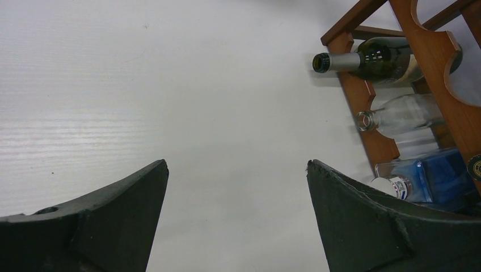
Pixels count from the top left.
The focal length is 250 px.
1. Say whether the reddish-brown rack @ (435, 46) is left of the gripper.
No.
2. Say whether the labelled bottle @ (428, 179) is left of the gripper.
No.
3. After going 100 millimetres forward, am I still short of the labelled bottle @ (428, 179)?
No.
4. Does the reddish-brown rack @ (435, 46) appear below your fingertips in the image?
No.
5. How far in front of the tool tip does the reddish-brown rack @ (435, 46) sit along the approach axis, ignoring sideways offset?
18.0 centimetres.
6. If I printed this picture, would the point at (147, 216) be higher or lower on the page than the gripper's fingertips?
Lower.
